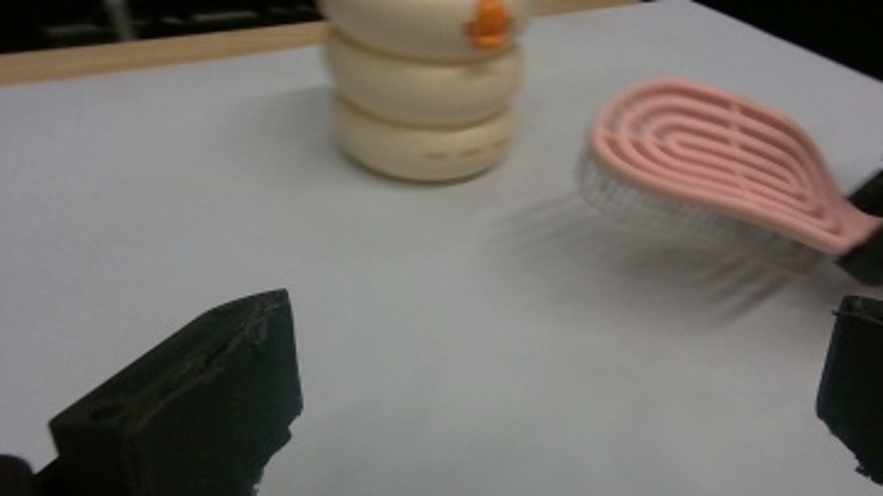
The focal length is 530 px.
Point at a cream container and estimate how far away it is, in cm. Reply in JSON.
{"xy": [419, 98], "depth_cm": 24.5}
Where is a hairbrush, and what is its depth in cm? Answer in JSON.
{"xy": [710, 157], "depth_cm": 21.7}
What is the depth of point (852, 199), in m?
0.239
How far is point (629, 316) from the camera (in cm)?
23.5
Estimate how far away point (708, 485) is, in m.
0.182
